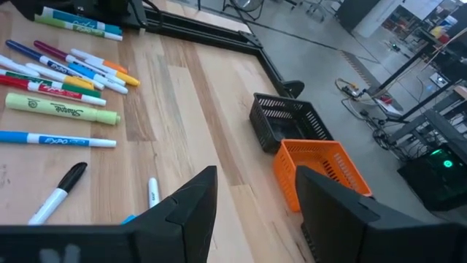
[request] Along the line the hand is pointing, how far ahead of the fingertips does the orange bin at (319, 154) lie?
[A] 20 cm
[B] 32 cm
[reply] [B] 32 cm
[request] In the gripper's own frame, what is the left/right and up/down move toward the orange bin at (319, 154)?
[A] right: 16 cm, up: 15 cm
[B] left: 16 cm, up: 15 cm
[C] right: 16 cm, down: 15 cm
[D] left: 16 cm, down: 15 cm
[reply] [C] right: 16 cm, down: 15 cm
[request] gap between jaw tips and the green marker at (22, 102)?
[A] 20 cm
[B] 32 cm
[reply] [B] 32 cm
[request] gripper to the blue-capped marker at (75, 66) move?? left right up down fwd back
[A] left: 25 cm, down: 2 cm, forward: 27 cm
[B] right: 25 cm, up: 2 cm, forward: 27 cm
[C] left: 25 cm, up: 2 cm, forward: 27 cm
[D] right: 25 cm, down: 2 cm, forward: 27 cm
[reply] [C] left: 25 cm, up: 2 cm, forward: 27 cm
